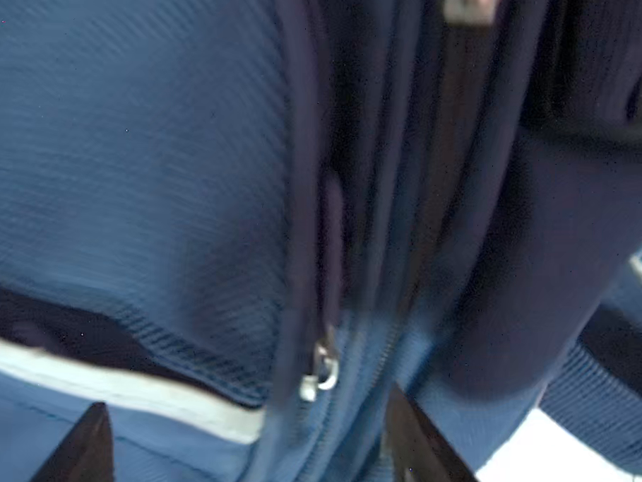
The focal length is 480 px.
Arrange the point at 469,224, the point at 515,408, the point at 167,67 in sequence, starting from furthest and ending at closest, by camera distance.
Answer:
1. the point at 515,408
2. the point at 469,224
3. the point at 167,67

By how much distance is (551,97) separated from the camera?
9.3 centimetres

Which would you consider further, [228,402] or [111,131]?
[228,402]

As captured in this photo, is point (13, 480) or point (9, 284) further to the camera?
point (13, 480)

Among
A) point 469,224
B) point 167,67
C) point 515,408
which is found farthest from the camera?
point 515,408

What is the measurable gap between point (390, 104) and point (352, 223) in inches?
0.92

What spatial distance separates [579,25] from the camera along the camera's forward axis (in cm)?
8.7

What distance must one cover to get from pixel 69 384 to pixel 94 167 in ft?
0.18

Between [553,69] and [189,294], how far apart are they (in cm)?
8.2

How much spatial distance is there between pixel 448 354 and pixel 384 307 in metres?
0.02

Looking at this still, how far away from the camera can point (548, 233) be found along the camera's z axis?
0.10m

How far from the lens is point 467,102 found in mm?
90

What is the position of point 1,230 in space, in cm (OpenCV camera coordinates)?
(-7.3, -0.2, 10.0)

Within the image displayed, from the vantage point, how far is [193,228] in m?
0.10

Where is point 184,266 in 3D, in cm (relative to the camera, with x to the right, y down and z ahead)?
(-2.9, 0.5, 10.0)

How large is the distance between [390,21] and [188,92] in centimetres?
3.8

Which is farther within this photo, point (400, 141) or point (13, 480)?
point (13, 480)

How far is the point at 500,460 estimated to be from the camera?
0.19 metres

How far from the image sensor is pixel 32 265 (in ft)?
0.34

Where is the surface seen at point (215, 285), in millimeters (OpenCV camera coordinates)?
(-23, 8, 101)

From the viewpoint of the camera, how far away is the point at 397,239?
0.330ft

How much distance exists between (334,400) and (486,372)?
3.4cm

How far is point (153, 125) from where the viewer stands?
0.08m
